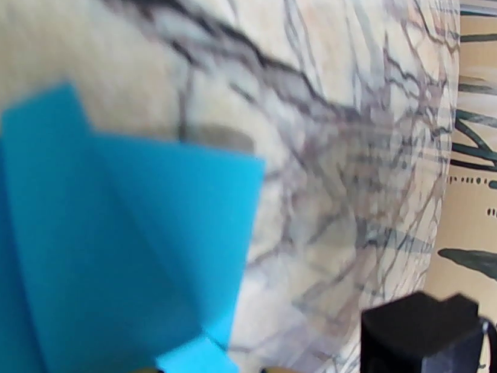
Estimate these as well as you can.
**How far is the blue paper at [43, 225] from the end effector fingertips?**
5.3 centimetres

